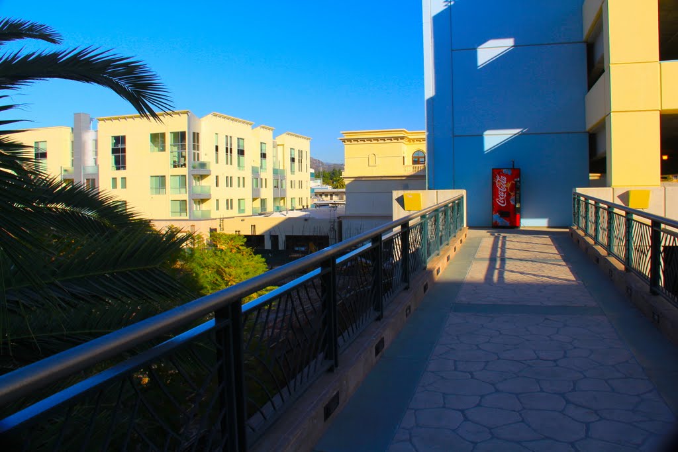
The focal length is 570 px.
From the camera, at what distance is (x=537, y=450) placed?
337cm

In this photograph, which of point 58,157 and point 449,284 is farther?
point 58,157

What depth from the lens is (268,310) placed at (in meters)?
3.16

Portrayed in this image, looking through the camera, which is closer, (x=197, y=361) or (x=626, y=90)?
(x=197, y=361)

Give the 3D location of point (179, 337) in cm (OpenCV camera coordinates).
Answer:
(-62, 44, 222)

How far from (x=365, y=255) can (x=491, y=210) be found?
13956 millimetres

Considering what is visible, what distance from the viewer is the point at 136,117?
53.8 metres

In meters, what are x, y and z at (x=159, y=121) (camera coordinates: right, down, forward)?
(-1.53, -0.89, 4.86)

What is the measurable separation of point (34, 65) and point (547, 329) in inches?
215

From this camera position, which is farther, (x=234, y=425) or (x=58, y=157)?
(x=58, y=157)

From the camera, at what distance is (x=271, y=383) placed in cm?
353

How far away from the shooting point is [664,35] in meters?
19.3

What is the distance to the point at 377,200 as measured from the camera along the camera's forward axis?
33.9 metres

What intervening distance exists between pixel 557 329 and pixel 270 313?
391cm

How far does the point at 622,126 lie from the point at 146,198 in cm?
4734

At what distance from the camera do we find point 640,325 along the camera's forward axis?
237 inches

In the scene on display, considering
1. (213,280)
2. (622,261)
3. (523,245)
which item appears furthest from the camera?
(213,280)

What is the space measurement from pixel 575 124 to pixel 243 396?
1755 centimetres

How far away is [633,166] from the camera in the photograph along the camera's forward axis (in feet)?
49.3

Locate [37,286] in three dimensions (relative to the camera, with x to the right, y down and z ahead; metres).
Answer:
(-1.86, 0.37, 3.51)

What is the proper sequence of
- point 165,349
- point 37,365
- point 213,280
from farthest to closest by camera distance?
point 213,280, point 165,349, point 37,365

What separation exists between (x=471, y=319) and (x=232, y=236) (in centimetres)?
1567

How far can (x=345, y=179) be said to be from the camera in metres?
42.7
